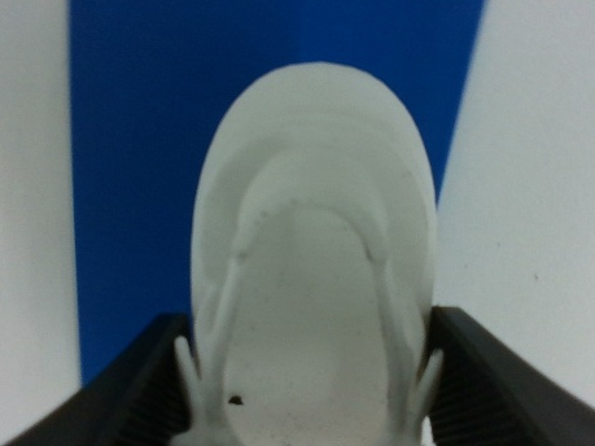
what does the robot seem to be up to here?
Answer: it seems to be gripping or about to grip a white rounded object over a blue strip.
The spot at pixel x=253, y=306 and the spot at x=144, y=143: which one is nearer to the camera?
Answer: The spot at pixel x=253, y=306
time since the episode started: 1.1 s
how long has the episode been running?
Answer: 1.1 s
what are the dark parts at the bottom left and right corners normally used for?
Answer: they look like gripper fingers, which are used for grabbing and holding things.
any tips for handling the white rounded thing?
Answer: hold it evenly from both sides so it doesn't twist or slip.
